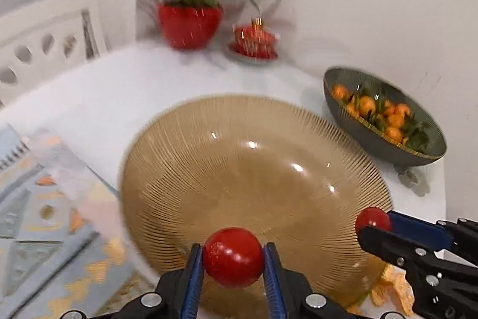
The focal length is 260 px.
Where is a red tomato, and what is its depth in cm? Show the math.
Location: (232, 253)
Edges: (202, 257), (263, 257)
Apparent size = 263 - 202 = 61 px
Real size ≈ 2.7 cm
Distance = focal length * real size / apparent size = 260 * 2.7 / 61 = 11.5 cm
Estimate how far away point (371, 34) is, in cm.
44.1
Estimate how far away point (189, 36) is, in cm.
52.5
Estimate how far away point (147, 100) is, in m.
0.411
